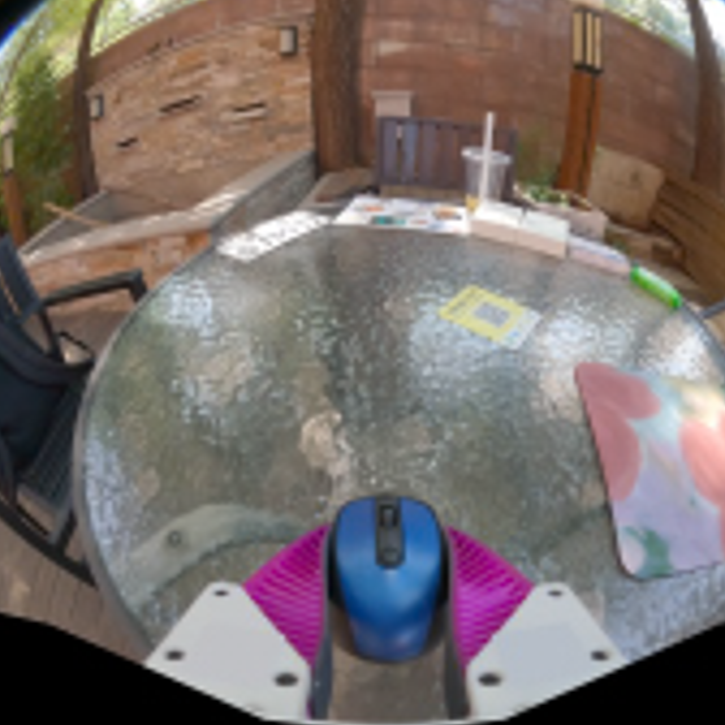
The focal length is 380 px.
<question>Give me the depth of the spot at pixel (330, 269). Reply in plain English.</question>
<answer>The depth is 0.449 m.</answer>
<question>Tell me the distance between the camera and the spot at pixel (468, 649). Reply in plain English.</question>
<answer>About 0.063 m from the camera.</answer>
<question>Depth of the spot at pixel (558, 463) from the viewer? Reply in plain English.</question>
<answer>Roughly 0.233 m from the viewpoint.</answer>
<question>Taking the spot at pixel (330, 459) as the closer one, how much farther is the spot at pixel (520, 101)? Reply in plain English.</question>
<answer>The spot at pixel (520, 101) sits 2.235 m further back.</answer>
<question>Work out how far the spot at pixel (671, 498) is from the camera's viewpoint. Reply in plain English.</question>
<answer>Its depth is about 0.196 m.</answer>
<question>Compute the depth of the spot at pixel (571, 558) in camera coordinates. Reply in plain English.</question>
<answer>0.180 m.</answer>
<question>How far do you reckon the spot at pixel (520, 101) is from the spot at pixel (330, 459)? Reply in plain English.</question>
<answer>About 3.540 m, straight-line.</answer>
